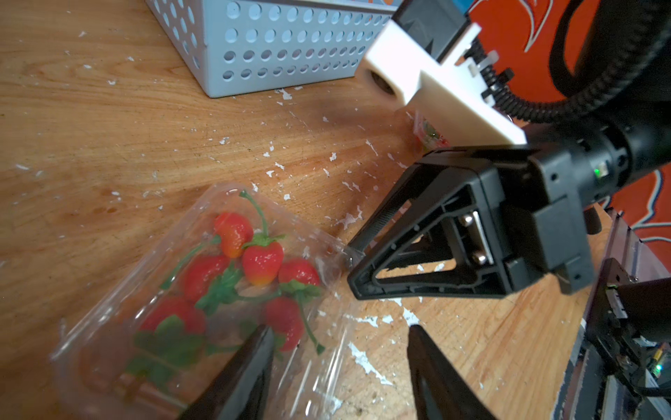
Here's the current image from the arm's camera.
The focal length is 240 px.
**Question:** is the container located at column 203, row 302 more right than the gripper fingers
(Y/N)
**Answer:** N.

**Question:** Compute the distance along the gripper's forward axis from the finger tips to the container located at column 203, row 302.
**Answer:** 0.029 m more.

